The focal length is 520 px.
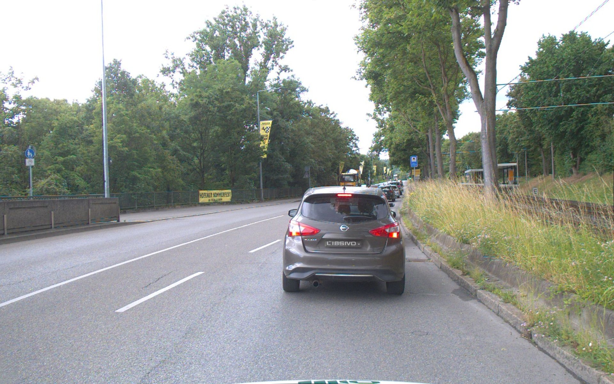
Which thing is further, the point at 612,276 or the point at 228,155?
the point at 228,155

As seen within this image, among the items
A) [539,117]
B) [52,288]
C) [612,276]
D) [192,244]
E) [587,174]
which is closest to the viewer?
[612,276]

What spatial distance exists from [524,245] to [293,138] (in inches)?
2149

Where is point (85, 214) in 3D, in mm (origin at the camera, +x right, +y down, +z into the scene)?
(-7946, 864, 18091)

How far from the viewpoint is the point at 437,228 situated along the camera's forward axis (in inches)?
537

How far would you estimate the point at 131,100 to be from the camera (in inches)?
1469

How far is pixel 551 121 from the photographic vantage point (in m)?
46.8

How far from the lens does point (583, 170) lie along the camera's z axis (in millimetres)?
45059

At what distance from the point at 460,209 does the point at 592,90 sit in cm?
3728

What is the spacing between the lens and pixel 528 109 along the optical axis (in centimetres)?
4796

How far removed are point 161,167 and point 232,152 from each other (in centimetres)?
864

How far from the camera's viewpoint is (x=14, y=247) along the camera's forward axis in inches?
512

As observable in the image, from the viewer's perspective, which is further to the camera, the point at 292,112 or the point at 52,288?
the point at 292,112

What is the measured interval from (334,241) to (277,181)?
55.6 meters

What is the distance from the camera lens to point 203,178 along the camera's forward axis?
4638 centimetres

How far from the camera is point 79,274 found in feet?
29.9

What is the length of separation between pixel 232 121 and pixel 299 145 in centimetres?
1585

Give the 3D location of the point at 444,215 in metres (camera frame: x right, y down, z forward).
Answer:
(3.06, 0.58, 11.96)

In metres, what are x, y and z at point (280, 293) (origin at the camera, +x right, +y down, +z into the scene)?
(-0.45, 1.43, 7.42)

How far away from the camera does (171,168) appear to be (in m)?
38.6

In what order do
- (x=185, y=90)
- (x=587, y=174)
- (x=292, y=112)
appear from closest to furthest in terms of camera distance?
(x=587, y=174), (x=185, y=90), (x=292, y=112)

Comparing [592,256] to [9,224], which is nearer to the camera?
[592,256]

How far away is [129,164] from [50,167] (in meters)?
5.49
